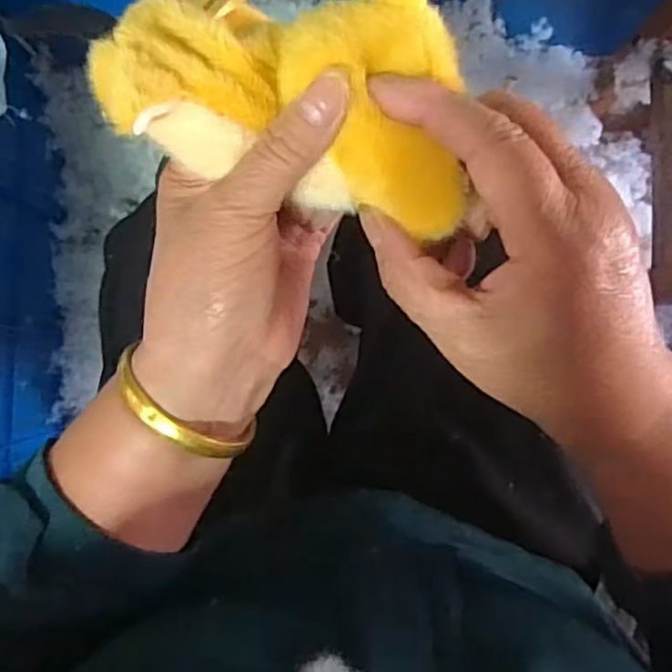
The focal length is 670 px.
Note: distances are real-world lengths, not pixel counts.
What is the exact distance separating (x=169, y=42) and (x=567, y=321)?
0.525 feet

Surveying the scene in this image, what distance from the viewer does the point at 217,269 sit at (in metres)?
0.227

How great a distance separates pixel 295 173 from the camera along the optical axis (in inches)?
8.81

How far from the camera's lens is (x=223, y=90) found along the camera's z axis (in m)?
0.217

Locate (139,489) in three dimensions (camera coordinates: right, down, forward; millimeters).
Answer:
(-78, 59, 256)

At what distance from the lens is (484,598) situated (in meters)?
0.259

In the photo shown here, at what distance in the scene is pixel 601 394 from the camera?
0.763 ft

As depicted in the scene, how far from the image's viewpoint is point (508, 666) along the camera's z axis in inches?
8.60

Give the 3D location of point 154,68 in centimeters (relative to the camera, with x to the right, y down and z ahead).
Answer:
(-6.1, -9.0, 21.3)

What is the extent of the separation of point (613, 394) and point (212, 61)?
0.570ft

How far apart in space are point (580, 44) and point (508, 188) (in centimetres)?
78.1

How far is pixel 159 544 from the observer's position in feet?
0.917

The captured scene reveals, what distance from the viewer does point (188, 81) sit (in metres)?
0.214

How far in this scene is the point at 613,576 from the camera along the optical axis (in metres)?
0.305

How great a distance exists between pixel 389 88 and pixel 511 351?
0.096 m

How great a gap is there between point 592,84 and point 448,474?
0.661 metres

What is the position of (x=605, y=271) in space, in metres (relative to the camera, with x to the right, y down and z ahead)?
(0.080, -0.021, 0.211)
